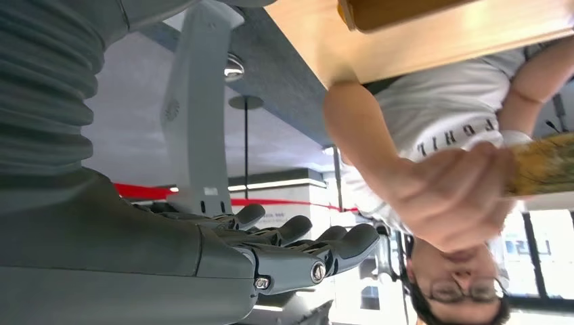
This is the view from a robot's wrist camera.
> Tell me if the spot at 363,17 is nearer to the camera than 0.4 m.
Yep.
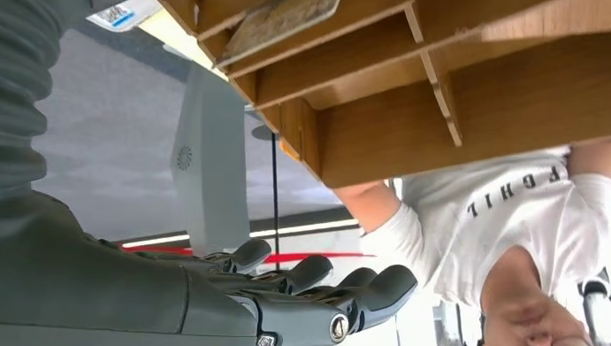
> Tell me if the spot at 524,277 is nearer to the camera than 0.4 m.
Nope.
